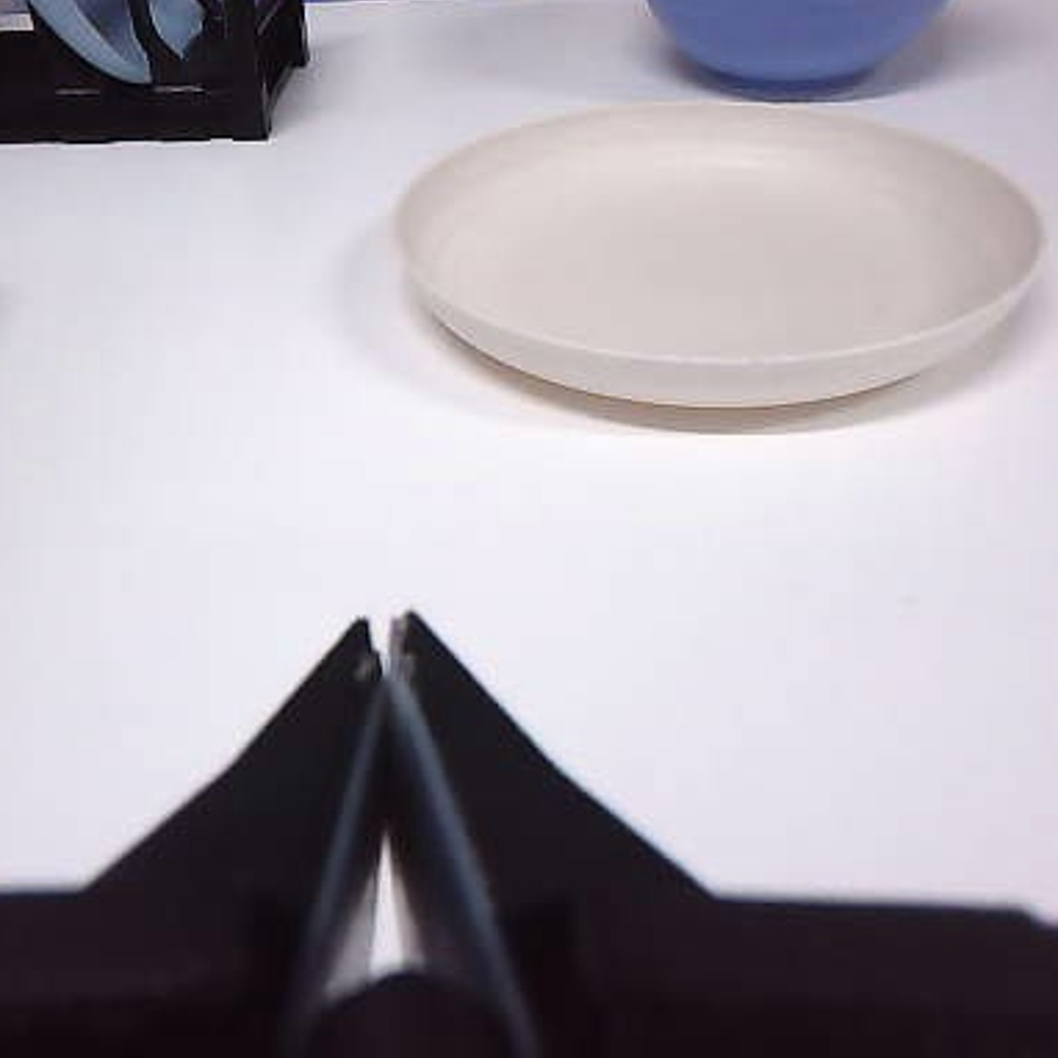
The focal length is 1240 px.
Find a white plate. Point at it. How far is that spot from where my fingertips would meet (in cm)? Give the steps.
Where the fingertips would meet: pixel (397, 711), depth ≈ 12.3 cm
White plate: pixel (688, 250), depth ≈ 43.2 cm
Ahead = object depth - fingertip depth = 43.2 - 12.3 = 30.9 cm
Right of the fingertips ≈ 10.3 cm
Down from the fingertips ≈ -8.5 cm
Distance = √(ahead² + right² + down²) = √(30.9² + 10.3² + (-8.5)²) = 33.7 cm
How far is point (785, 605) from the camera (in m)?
0.291
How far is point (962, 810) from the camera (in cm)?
24.1
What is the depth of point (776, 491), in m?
0.326
